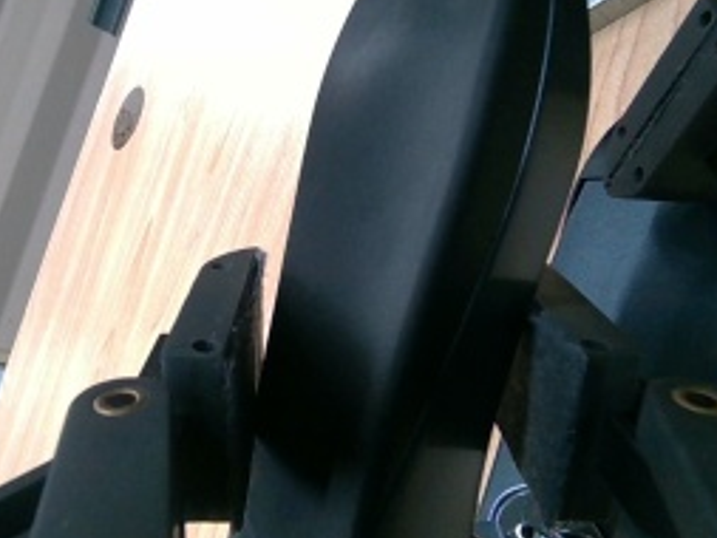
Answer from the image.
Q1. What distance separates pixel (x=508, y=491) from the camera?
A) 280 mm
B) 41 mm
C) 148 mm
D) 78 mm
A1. C)

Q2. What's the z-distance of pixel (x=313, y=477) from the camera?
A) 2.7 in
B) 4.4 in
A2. A)

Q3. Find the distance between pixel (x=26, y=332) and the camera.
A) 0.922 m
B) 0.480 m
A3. B)

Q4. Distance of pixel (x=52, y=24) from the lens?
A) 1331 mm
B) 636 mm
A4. A)

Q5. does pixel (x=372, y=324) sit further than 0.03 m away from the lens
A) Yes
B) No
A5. A)

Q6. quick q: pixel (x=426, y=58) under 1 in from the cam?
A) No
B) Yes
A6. A)

